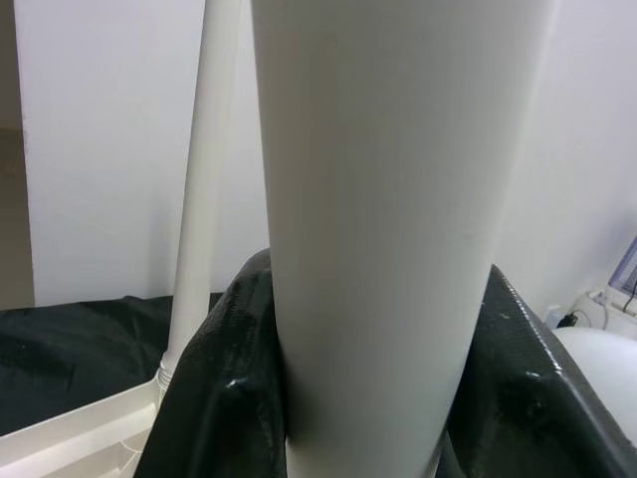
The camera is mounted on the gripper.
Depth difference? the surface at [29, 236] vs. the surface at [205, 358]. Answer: 38.4 cm.
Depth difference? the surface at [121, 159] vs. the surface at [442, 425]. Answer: 37.4 cm.
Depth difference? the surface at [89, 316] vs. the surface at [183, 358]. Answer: 42.1 cm.
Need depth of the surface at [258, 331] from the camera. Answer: 6.0 cm.
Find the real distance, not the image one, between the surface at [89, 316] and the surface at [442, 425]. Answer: 51.3 cm.
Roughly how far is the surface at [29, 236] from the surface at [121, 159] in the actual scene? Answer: 13.1 cm.
